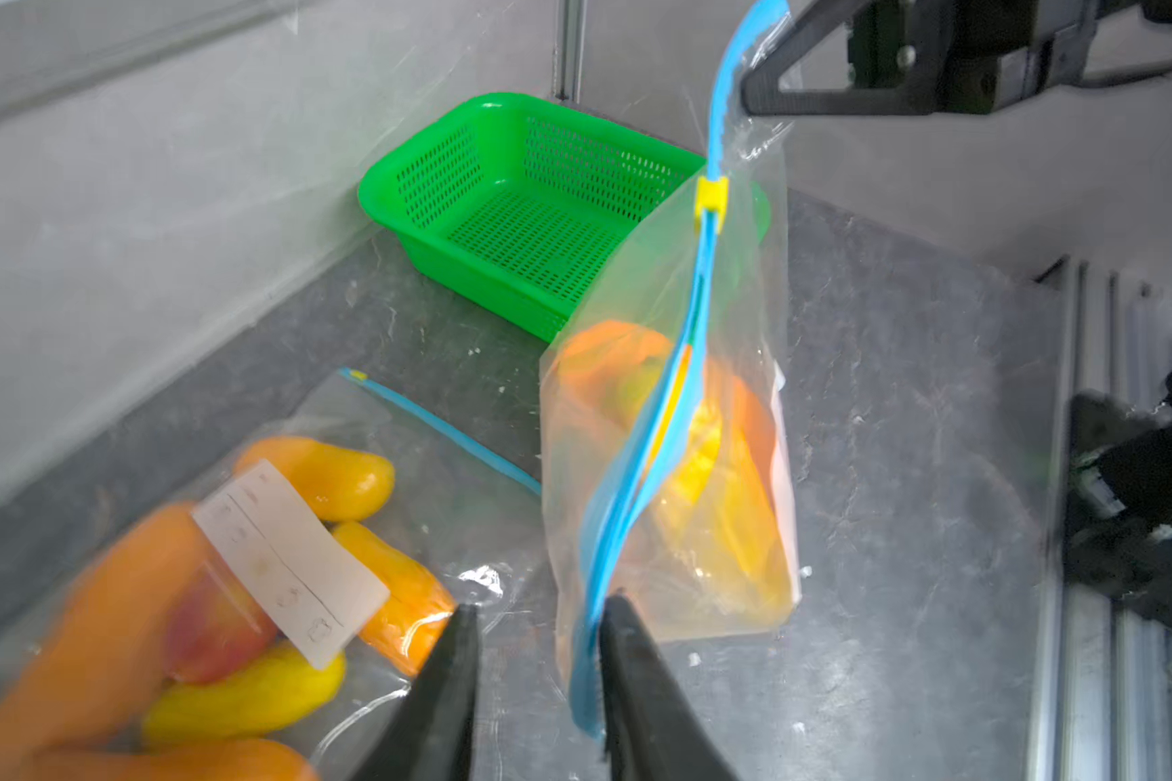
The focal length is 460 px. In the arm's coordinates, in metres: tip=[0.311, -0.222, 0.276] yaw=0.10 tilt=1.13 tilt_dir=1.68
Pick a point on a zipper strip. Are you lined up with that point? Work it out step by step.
Zipper strip: pixel (605, 563)
Going straight down, the gripper lands at: (543, 715)
Offset right in the picture ≈ 0.012 m
Offset up in the picture ≈ 0.008 m
Picture right, in the arm's axes = (cos(yaw), sin(yaw)) = (cos(0.10), sin(0.10)) = (0.995, 0.100)
Picture up, in the arm's axes = (-sin(yaw), cos(yaw)) = (-0.100, 0.995)
Move = offset right * picture right + offset up * picture up = 0.012 * (0.995, 0.100) + 0.008 * (-0.100, 0.995) = (0.011, 0.009) m
New position = tip + move = (0.311, -0.222) + (0.011, 0.009) = (0.322, -0.213) m
Length of the move = sqrt(0.011^2 + 0.009^2) = 0.014 m
Lined up (within 0.02 m)? 0.014 < 0.02, so yes
